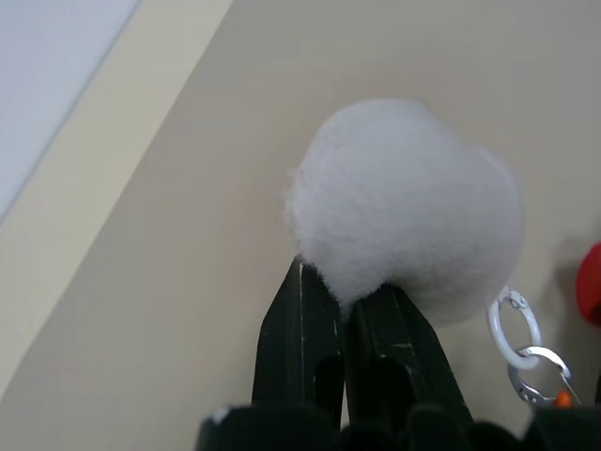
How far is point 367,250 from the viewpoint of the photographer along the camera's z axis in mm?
68

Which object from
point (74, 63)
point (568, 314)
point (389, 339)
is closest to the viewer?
point (389, 339)

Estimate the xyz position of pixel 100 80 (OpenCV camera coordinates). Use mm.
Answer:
(-175, -130, 324)

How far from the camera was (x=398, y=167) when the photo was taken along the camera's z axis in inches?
2.73

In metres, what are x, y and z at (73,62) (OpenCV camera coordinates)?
(-0.198, -0.145, 0.322)

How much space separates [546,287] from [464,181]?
90 millimetres

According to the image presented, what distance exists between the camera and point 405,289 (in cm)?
7.7

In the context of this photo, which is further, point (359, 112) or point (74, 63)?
point (74, 63)

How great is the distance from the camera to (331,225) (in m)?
0.068

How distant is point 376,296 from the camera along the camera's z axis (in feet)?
0.225

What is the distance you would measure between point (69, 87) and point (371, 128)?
345 mm

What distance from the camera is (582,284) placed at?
0.413 ft

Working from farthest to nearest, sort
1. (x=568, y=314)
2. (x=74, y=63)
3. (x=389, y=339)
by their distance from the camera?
(x=74, y=63)
(x=568, y=314)
(x=389, y=339)

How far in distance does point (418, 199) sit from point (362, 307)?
2.2cm

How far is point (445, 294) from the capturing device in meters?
0.081

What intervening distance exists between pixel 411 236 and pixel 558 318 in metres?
0.097

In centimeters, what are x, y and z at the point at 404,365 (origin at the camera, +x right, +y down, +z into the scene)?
(1.7, 2.3, 6.1)

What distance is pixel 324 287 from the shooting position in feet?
0.230

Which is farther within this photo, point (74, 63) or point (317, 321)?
point (74, 63)

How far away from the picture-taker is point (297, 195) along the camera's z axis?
70 millimetres

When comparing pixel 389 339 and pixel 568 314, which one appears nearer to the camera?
pixel 389 339
